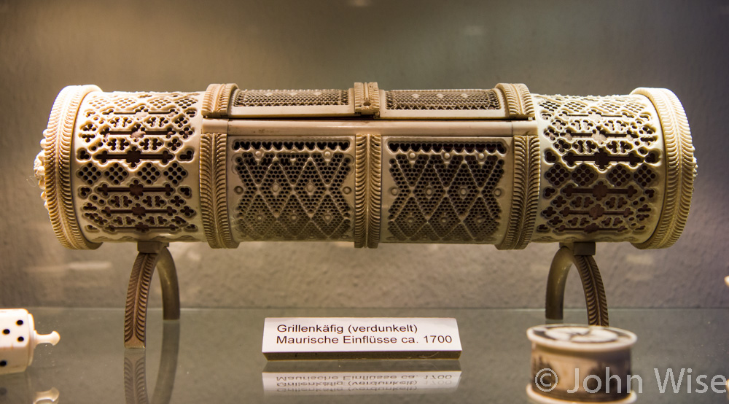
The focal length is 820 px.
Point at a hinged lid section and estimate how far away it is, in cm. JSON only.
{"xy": [369, 103], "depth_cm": 26.4}
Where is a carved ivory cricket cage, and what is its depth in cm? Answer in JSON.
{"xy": [367, 174], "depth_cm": 26.3}
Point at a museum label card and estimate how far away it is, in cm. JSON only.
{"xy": [360, 338], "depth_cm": 25.5}
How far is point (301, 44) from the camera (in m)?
0.338
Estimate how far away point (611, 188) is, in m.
0.265
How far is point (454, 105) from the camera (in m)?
0.270
